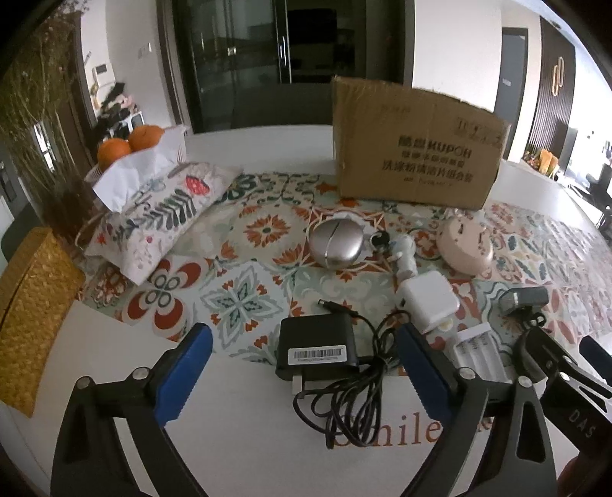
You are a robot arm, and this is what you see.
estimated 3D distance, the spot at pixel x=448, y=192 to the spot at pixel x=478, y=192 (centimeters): 5.5
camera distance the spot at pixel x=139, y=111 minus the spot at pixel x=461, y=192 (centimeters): 90.8
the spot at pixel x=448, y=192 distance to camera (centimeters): 27.1
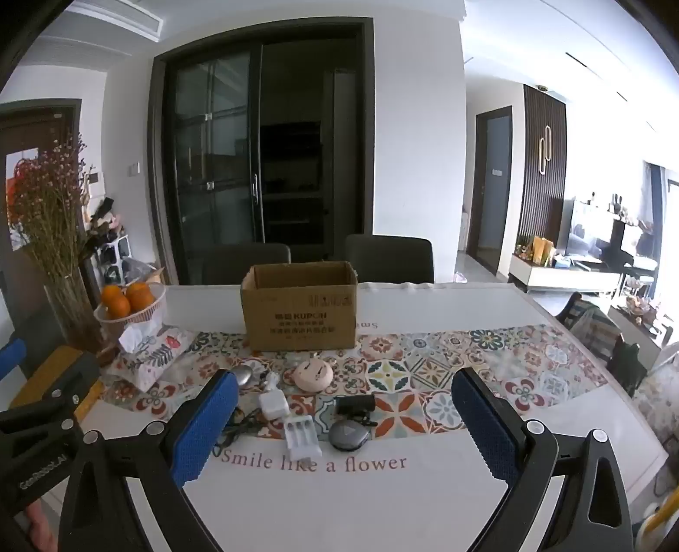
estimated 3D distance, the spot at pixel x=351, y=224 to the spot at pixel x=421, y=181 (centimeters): 57.9
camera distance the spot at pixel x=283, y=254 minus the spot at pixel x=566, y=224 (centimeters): -134.1
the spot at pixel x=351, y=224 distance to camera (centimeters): 186.5
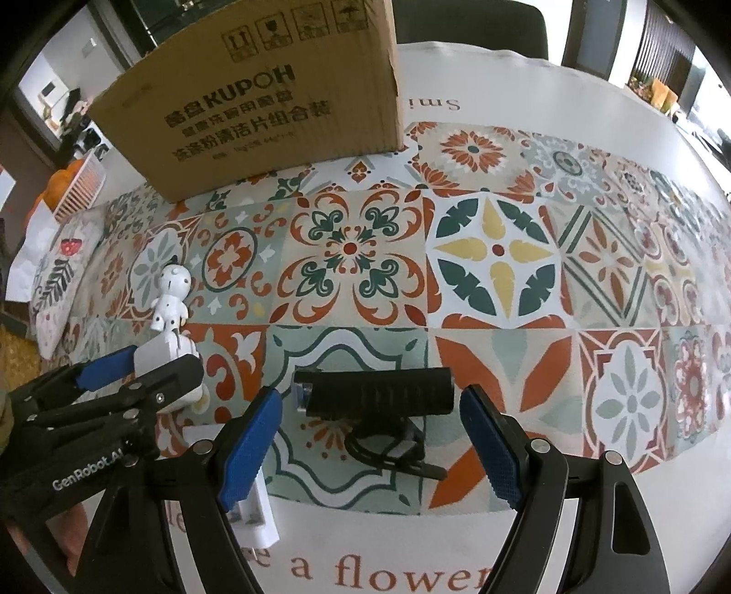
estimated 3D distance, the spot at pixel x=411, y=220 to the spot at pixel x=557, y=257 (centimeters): 9.9
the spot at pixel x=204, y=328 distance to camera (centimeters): 16.6
